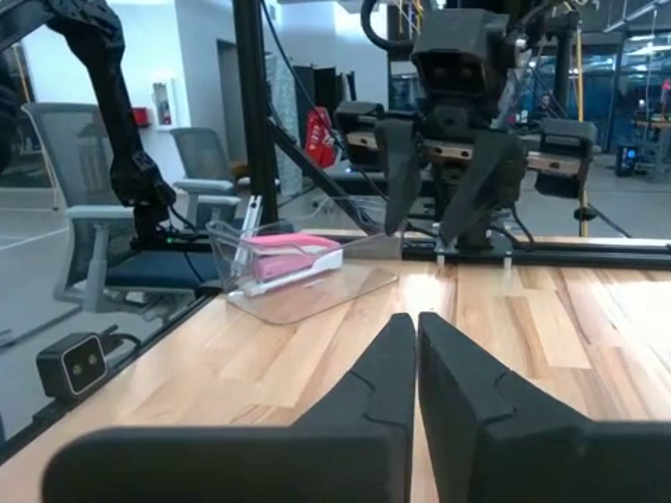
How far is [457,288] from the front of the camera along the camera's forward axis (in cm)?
63.9

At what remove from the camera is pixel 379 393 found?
0.07 metres

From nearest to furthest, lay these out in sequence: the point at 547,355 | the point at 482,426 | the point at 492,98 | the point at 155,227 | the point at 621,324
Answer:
the point at 482,426 → the point at 492,98 → the point at 547,355 → the point at 621,324 → the point at 155,227

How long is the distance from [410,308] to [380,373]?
52.6 cm

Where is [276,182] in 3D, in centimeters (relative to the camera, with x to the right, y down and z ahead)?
(-10.0, -11.9, 79.0)

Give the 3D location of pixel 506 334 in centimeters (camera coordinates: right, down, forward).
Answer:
(19.6, 9.5, 50.2)

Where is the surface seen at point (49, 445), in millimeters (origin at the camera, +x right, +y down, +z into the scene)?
(-225, 153, 375)

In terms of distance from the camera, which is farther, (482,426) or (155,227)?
(155,227)

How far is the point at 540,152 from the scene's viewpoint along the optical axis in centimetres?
29.4

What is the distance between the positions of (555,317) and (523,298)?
0.06m

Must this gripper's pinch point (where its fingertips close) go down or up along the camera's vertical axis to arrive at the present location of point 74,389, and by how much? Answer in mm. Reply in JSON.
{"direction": "down", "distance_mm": 103}

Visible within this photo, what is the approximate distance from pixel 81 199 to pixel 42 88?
11.522 feet

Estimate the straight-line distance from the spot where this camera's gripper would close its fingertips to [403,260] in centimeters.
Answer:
66.3

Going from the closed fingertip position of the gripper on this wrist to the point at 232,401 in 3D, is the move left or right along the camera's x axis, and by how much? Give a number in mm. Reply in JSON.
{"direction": "left", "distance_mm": 112}

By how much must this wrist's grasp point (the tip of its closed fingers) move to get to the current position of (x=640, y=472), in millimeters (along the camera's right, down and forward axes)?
(4, -2, -74)

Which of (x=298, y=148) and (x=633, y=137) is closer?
(x=298, y=148)

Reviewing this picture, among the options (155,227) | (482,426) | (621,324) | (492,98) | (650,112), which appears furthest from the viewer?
(650,112)

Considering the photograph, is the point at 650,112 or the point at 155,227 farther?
the point at 650,112

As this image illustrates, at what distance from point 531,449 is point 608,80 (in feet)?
19.11

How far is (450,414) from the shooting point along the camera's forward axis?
73mm

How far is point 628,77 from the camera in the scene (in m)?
4.64

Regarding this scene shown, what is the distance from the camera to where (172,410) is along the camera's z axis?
0.41 meters

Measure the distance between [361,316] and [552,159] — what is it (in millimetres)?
335

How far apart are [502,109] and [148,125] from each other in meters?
5.58

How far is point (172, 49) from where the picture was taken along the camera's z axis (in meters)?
4.93

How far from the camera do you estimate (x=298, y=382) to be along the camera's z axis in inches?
17.31

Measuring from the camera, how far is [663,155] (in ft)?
15.44
